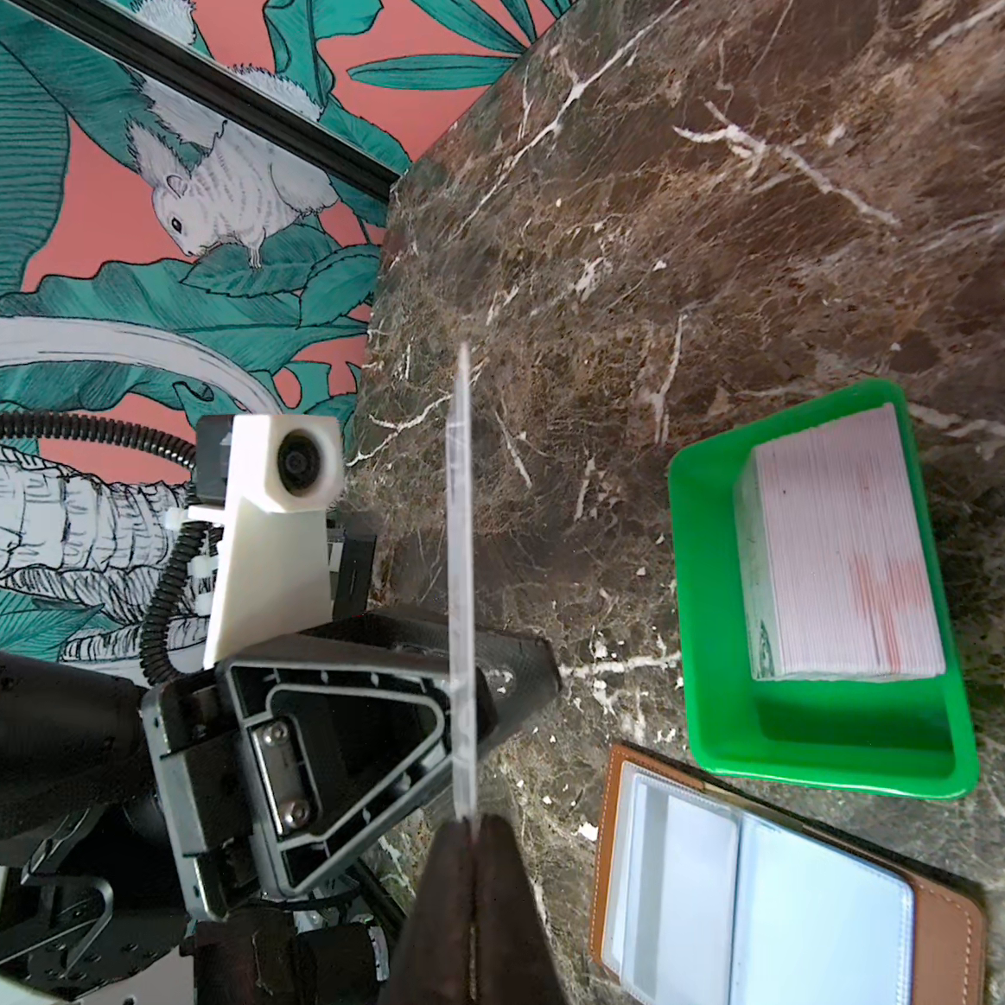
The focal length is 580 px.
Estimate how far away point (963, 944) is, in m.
0.188
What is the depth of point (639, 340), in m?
0.357
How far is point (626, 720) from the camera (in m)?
0.320
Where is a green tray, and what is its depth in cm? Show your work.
Position in the image: (880, 737)
Opposite edges: (680, 635), (941, 583)
Size in pixels = √((941 - 680)² + (635 - 583)²) = 266 px
Physical size ≈ 9.3 cm
Distance = focal length · physical size / size in pixels = 580 · 9.3 / 266 = 20.3 cm
